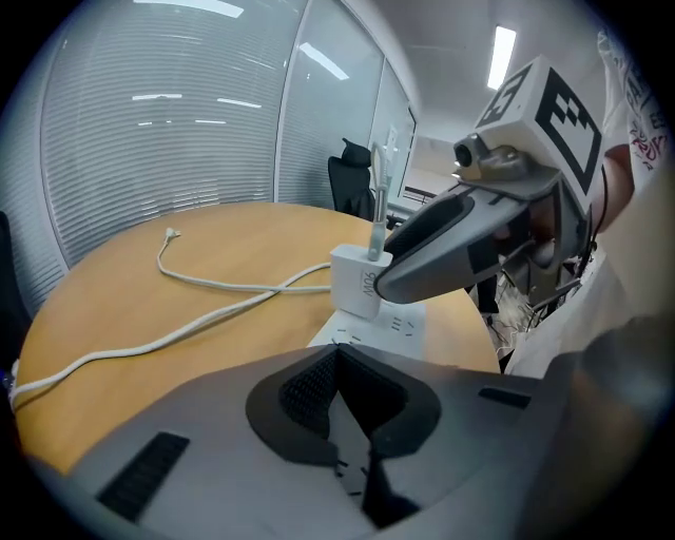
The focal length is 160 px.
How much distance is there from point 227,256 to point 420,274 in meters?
0.294

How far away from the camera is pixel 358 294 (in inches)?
5.51

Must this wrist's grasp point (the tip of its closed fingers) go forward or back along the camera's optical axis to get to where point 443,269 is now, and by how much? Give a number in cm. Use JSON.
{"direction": "back", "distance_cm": 3.3}

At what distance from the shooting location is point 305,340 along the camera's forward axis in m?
0.145

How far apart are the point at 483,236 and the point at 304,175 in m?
1.126

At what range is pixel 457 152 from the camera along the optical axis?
0.097 meters

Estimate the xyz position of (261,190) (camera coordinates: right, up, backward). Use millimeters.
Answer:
(-417, 429, -783)

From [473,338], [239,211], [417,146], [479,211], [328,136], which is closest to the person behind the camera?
[479,211]

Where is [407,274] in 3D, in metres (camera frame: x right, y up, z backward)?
(0.042, -0.004, -0.089)

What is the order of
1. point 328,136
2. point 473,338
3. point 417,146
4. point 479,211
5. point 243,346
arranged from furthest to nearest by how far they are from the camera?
point 417,146, point 328,136, point 473,338, point 243,346, point 479,211

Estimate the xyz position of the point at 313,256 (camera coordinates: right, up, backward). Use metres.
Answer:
(-0.043, 0.021, -0.301)

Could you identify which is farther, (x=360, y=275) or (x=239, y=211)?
(x=239, y=211)

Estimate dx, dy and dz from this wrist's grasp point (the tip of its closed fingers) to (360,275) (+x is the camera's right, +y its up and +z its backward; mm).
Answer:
(12, 47, -20)

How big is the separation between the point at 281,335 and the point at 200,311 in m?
0.101

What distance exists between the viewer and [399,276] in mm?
93

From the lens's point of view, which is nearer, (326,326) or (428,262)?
(428,262)

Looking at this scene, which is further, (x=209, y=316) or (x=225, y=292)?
(x=225, y=292)

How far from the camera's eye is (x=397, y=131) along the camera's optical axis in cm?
177.7

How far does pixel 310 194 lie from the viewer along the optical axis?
109.8cm

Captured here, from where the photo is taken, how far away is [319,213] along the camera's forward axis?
629 mm

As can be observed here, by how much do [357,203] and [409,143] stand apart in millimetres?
2767

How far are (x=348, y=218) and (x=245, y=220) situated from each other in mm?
382

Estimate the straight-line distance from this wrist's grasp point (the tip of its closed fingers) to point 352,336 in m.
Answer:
0.029

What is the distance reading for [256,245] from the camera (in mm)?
307

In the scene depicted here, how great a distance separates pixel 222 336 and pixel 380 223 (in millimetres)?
175

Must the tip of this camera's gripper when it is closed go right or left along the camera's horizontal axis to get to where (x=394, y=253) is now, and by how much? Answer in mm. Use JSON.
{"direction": "right", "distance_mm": 49}

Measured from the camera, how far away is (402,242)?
0.147m
